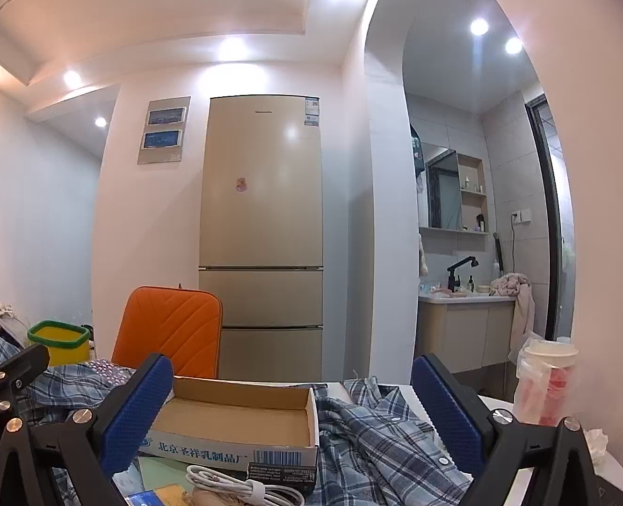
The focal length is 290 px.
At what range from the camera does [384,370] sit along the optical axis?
1299 mm

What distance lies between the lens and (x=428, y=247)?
184.1cm

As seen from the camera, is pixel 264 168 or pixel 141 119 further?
pixel 141 119

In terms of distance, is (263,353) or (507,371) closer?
(263,353)

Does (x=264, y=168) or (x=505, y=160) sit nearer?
(x=264, y=168)

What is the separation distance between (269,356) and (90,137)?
3.131 meters

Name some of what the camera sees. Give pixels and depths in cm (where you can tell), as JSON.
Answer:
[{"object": "cup", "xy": [546, 386]}, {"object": "crumpled blue plaid shirt", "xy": [387, 451], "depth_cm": 25.5}, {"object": "coiled white cable", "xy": [247, 494]}, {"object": "empty cardboard box", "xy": [237, 423], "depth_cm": 35.3}]

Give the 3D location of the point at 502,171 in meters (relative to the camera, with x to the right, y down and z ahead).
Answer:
(1.506, -0.656, 1.833)

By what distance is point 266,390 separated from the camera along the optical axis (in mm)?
419

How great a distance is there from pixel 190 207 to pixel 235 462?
1.636 m

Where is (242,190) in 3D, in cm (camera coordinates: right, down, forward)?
(-29.3, -26.9, 118.3)

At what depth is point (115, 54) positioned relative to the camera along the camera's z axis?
4.484 ft

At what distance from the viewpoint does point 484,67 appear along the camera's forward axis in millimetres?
1444

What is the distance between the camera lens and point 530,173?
1540 millimetres

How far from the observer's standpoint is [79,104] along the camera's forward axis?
172.7 cm

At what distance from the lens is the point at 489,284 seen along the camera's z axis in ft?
6.037

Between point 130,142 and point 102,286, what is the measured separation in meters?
1.008

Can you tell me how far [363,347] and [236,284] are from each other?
2.346 ft
